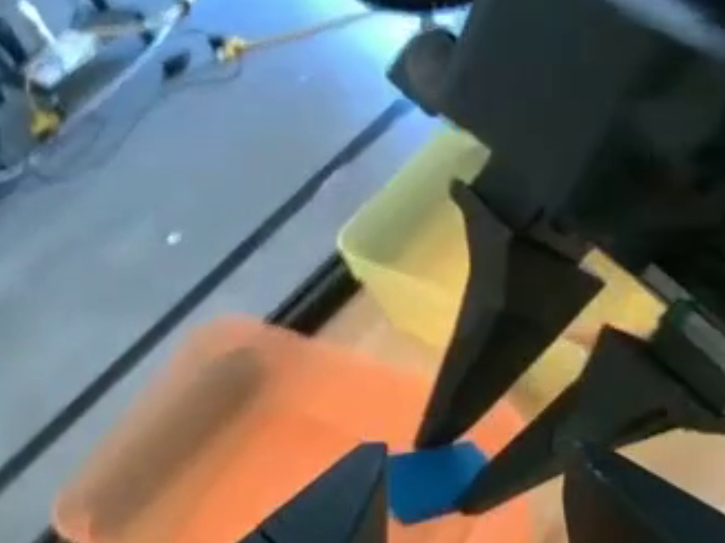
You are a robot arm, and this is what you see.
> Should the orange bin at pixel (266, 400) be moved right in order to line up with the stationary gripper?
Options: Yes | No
Yes
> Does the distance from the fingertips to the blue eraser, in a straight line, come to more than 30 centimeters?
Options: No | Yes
No
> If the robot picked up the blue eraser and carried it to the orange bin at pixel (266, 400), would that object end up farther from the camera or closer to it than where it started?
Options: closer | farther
farther
